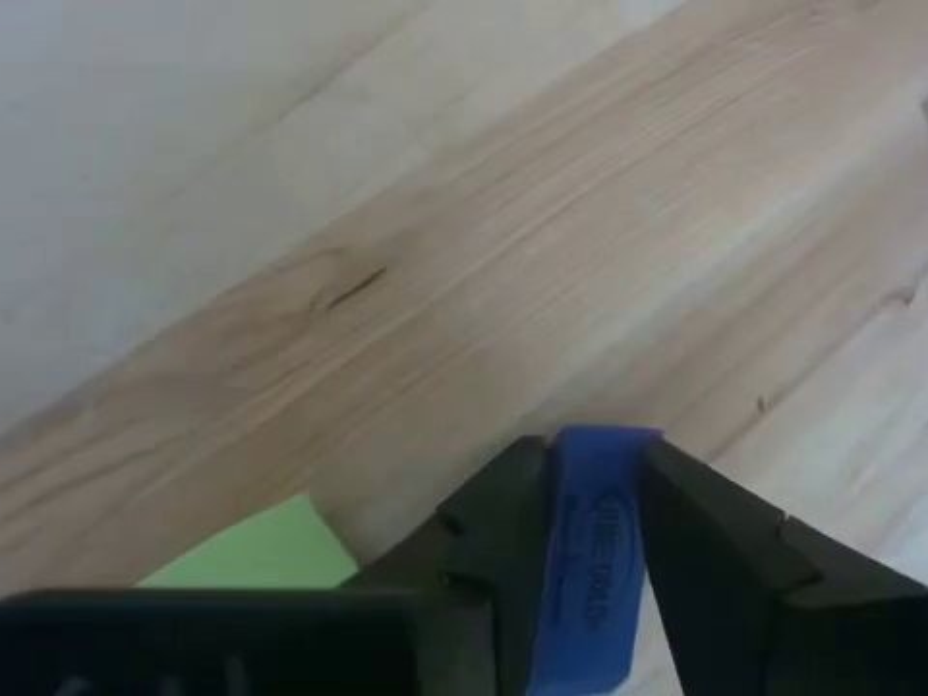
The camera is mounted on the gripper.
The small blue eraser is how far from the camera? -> 9.5 centimetres
